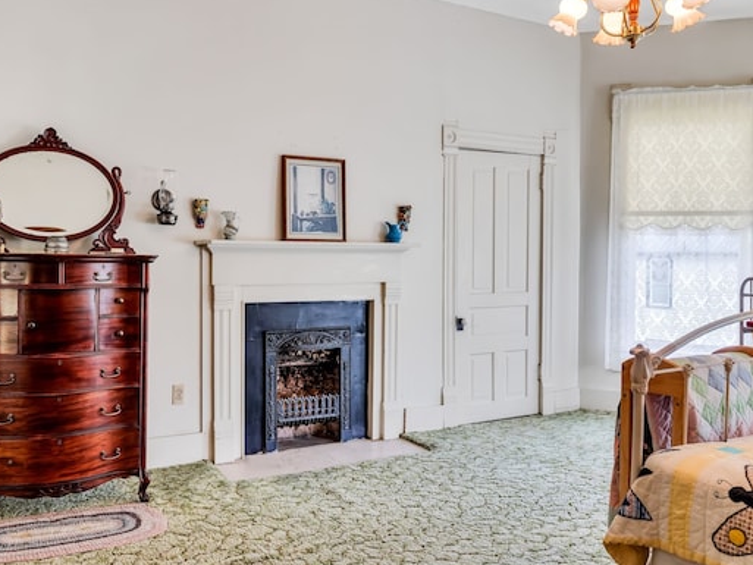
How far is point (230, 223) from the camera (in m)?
3.738
